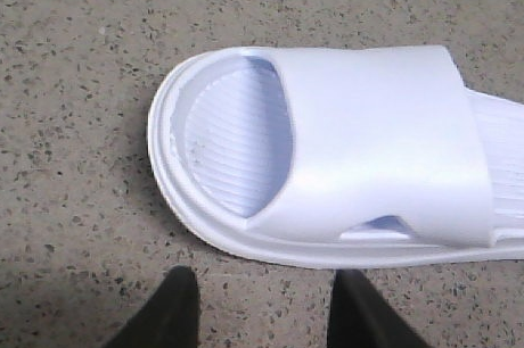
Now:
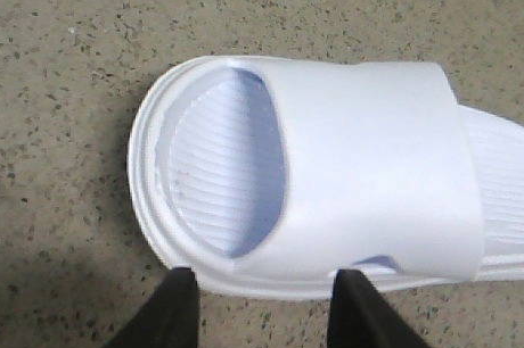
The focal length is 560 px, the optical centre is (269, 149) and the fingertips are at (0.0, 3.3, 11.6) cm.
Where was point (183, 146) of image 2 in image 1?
[199, 123]
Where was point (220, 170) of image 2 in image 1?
[236, 146]
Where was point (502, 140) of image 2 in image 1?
out of view
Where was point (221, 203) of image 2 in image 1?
[237, 174]
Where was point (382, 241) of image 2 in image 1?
[390, 203]
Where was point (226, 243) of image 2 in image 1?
[241, 208]
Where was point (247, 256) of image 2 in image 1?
[259, 215]
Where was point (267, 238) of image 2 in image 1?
[276, 198]
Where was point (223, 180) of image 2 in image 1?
[239, 155]
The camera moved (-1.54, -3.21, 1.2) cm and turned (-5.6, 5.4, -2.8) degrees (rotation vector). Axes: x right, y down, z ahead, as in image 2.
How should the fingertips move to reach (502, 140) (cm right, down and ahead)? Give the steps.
Match in image 1: out of view, so can't triangulate
Estimated depth ≈ 28.1 cm
Right of the camera = (x − centre x) × depth / focal length = (502 − 269) × 28.1 / 560 = 11.7 cm
Down from the camera = (y − centre y) × depth / focal length = (140 − 149) × 28.1 / 560 = -0.5 cm
Offset = (right, down, depth) − fingertips = (11.7, -0.5, 28.1) − (0.0, 3.3, 11.6) = (11.7, -3.8, 16.5) cm
Between the fingers? no
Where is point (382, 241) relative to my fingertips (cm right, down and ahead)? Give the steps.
Match in image 1: (390, 203)
Lens distortion: small
Corrected for the turn = (390, 203) rotated by (5.6, -5.4, 2.8) degrees = (334, 152)
Shift in y = 152 − 241 = -89 px
Pixels from centre = 152 − 149 = 3 px
Depth = (focal length × move down − pixels from centre × move ahead) / shift = (560 × (-3.21) − 3 × 1.2) / (-89) = (-1797.6 − 3.6) / (-89) = -1801.2 / (-89) = 20.2 cm
Right of the camera = (x − centre x) × depth / focal length = (382 − 269) × 20.2 / 560 = 4.1 cm
Down from the camera = (y − centre y) × depth / focal length = (241 − 149) × 20.2 / 560 = 3.3 cm
Offset = (right, down, depth) − fingertips = (4.1, 3.3, 20.2) − (0.0, 3.3, 11.6) = (4.1, 0.0, 8.6) cm
Between the fingers? no
